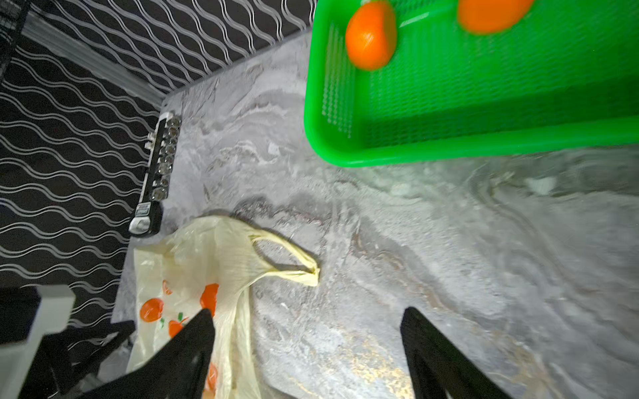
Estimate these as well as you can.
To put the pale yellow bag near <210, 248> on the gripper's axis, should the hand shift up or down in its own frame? Down.
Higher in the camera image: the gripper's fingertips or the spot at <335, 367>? The gripper's fingertips.
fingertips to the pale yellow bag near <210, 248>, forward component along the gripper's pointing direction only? About 25.2 centimetres.
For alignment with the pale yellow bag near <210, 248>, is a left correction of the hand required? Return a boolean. True
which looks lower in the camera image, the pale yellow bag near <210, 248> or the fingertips The fingertips.
